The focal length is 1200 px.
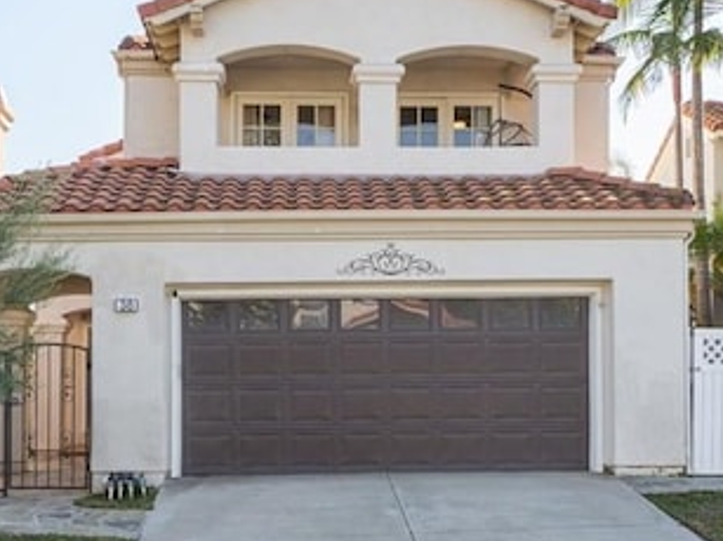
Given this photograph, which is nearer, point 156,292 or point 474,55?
point 156,292

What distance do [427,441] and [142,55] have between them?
7.26 m

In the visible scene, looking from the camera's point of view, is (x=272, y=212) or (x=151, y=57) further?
(x=151, y=57)

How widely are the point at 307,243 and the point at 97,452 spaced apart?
350 centimetres

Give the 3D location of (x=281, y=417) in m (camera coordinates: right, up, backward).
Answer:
(-0.97, -1.78, -14.55)

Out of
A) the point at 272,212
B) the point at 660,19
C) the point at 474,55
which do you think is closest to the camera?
the point at 272,212

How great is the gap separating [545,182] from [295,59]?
4.32 meters

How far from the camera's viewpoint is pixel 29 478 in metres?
15.9

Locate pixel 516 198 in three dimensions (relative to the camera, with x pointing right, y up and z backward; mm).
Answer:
(1914, 889, -14782)

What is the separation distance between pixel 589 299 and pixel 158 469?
5619mm

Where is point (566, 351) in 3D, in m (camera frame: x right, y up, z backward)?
(2.52, -1.00, -14.84)

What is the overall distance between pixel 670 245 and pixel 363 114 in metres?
4.54

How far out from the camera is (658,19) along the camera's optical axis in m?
21.5

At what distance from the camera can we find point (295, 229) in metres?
14.4

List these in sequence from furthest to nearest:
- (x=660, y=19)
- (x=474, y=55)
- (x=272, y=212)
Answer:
(x=660, y=19), (x=474, y=55), (x=272, y=212)

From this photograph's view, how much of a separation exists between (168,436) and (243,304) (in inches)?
71.5

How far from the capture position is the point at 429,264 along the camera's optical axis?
47.6 feet

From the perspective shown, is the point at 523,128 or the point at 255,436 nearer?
the point at 255,436

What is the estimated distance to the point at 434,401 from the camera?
14656mm

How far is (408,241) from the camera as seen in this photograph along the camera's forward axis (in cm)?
1451

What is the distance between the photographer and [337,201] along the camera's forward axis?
14.6 m

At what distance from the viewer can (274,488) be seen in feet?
44.7

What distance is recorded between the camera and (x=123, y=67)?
17681mm
